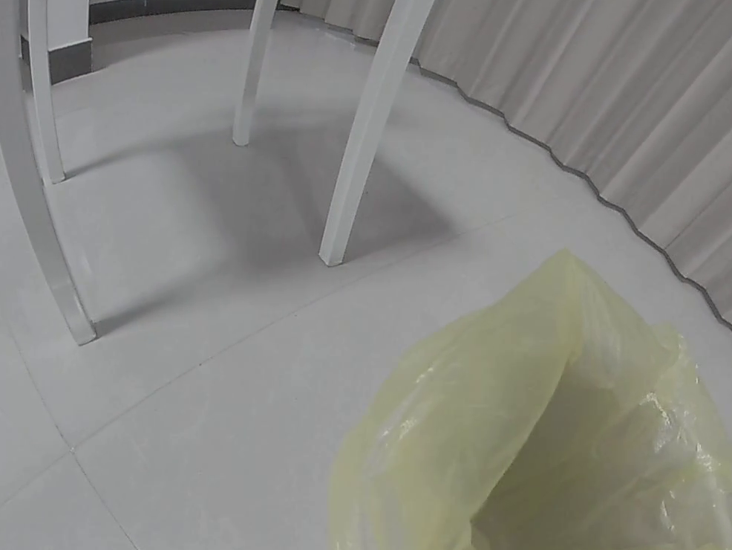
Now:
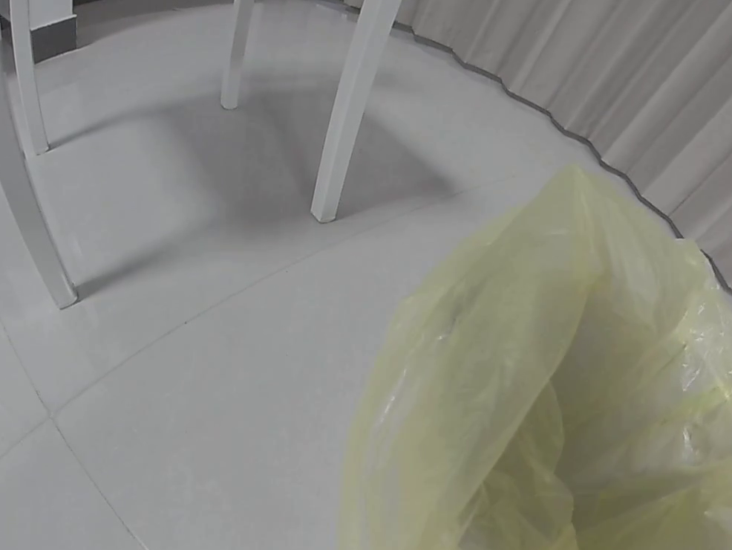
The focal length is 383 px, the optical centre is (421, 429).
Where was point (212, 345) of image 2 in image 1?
[225, 387]
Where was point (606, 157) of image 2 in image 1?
[604, 192]
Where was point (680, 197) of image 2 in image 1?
[676, 231]
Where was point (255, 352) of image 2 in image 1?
[265, 395]
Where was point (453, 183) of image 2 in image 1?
[455, 225]
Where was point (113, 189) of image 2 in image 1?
[128, 226]
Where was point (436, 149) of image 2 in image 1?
[439, 188]
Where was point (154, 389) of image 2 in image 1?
[170, 427]
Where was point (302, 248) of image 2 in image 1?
[310, 292]
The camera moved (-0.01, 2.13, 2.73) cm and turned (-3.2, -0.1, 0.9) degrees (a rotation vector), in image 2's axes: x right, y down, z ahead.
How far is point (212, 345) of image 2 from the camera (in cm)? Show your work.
Same point in image 1: (225, 387)
Lens distortion: too large to triangulate
Depth: about 35.2 cm
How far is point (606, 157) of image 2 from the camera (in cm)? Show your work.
Same point in image 1: (604, 192)
Lens distortion: too large to triangulate
Depth: about 99.8 cm
